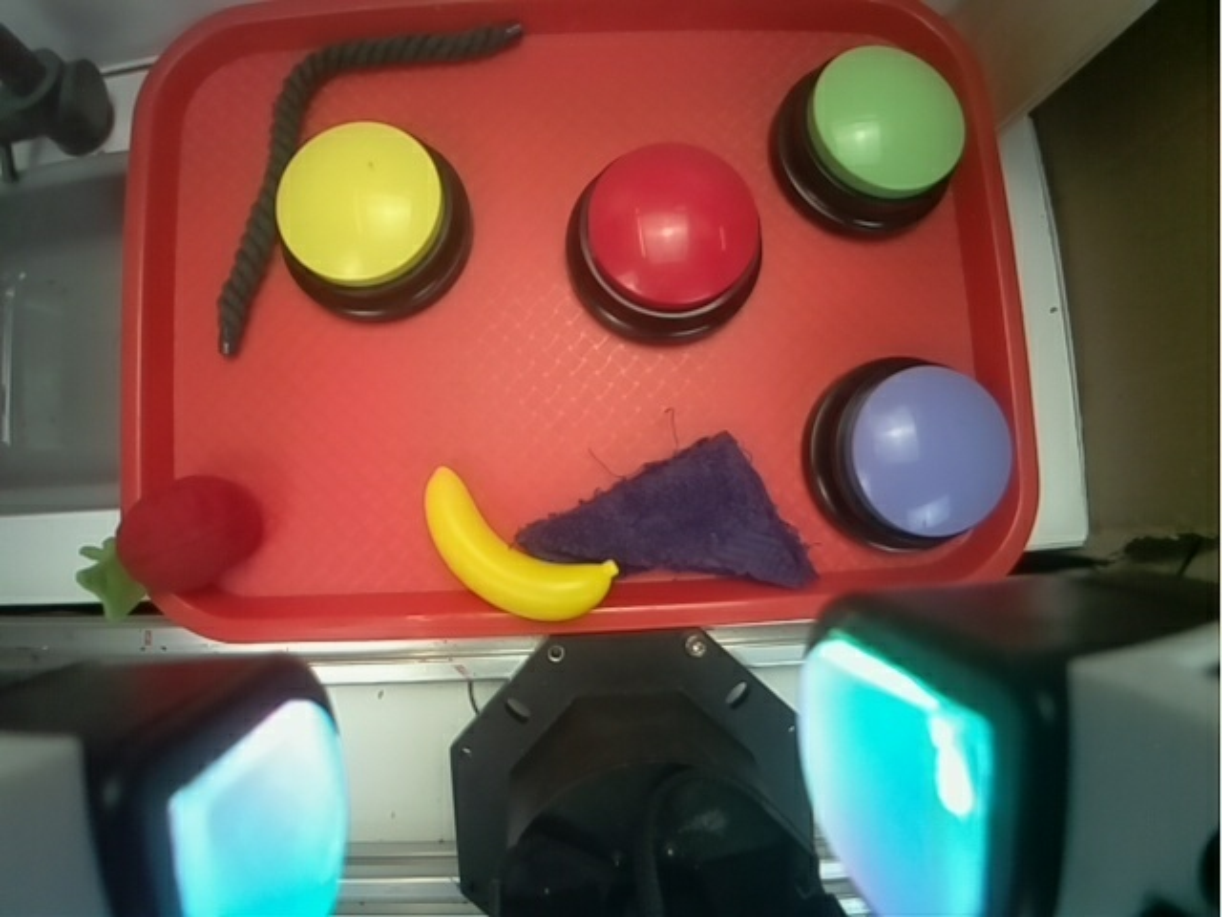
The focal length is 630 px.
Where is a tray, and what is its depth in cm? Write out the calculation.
Location: (503, 386)
Edge pixels: (125, 324), (1018, 306)
Apparent span = √((1018 - 125)² + (324 - 306)²) = 893 px
Actual span ≈ 40.3 cm
Distance = focal length · actual span / apparent span = 630 · 40.3 / 893 = 28.4 cm
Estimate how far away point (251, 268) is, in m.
0.277
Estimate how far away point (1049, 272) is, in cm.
29.9
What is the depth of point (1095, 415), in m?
0.287
